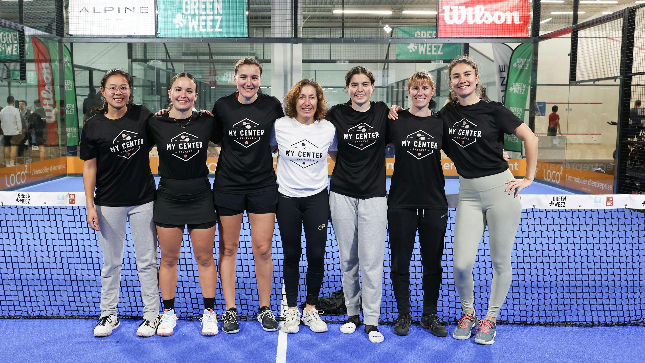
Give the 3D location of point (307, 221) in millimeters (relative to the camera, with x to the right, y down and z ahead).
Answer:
(-104, 276, 3256)

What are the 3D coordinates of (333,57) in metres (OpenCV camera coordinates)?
(0.26, -2.97, 11.42)

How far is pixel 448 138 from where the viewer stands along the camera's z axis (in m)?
3.25

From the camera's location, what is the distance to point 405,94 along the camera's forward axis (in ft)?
38.5

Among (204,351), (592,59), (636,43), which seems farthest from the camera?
(592,59)

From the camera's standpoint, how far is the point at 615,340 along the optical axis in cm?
330

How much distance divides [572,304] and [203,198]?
3.09 metres

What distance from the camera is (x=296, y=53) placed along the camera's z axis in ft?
34.3

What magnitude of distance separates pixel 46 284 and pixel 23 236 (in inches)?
78.1

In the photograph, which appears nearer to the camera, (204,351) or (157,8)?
(204,351)

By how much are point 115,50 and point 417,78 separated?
1065 centimetres

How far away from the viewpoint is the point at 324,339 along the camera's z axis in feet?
10.8

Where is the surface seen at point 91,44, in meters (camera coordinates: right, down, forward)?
(-5.74, -3.40, 11.84)

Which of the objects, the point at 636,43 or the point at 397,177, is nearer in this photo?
the point at 397,177

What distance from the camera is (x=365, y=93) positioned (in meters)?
3.22

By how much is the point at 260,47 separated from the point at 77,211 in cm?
580

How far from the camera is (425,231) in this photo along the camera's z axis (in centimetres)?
325

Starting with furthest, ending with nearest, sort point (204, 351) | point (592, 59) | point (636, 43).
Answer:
point (592, 59)
point (636, 43)
point (204, 351)

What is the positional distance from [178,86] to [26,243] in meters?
3.71

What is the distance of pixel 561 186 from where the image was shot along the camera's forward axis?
10.6 m

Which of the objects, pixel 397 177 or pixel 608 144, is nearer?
pixel 397 177

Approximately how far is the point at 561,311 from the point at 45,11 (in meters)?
11.7

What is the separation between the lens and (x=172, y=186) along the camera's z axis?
319cm
